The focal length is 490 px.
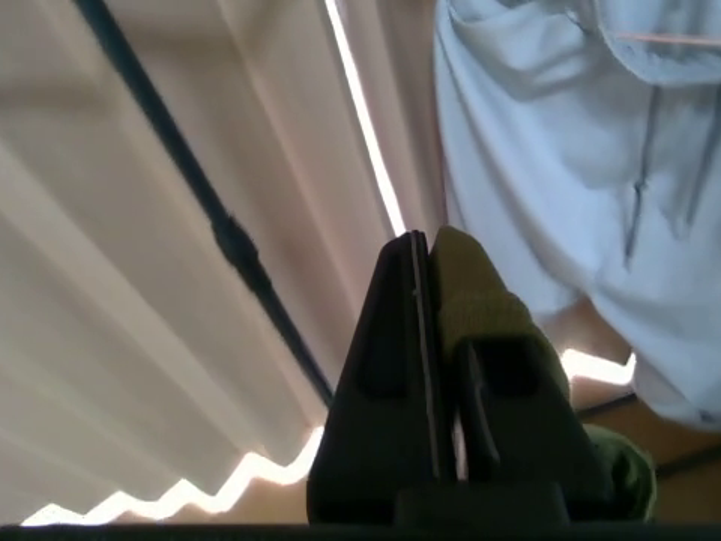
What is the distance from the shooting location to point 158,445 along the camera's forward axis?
1147 millimetres

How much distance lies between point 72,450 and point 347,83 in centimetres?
99.4

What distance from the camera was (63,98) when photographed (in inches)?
23.09

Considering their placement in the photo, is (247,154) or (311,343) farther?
(311,343)

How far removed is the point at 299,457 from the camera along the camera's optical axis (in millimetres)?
1277

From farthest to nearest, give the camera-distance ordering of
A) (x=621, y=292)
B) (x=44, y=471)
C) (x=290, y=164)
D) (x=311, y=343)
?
(x=44, y=471) → (x=311, y=343) → (x=290, y=164) → (x=621, y=292)

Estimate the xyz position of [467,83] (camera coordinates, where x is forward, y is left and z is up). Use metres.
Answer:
(0.564, -0.123, 0.216)

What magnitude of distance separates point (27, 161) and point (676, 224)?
737 mm

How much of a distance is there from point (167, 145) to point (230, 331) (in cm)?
54.8

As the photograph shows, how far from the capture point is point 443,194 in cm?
73.4

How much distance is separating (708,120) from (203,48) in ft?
1.754

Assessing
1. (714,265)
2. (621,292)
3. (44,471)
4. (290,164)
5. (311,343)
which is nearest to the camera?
(714,265)

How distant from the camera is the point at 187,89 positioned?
590 mm

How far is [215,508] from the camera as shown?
1.296m

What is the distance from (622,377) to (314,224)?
84.4 centimetres

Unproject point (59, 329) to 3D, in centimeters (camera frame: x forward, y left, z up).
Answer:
(85.7, 50.5, -10.0)

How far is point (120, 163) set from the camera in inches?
26.04

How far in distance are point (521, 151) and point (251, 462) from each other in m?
1.121

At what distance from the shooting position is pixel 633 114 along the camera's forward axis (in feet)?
1.537

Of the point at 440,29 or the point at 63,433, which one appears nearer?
the point at 440,29

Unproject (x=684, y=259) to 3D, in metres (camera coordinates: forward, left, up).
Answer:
(0.531, -0.362, 0.013)

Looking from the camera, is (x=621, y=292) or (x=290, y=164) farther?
(x=290, y=164)

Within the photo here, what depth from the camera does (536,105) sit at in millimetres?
551
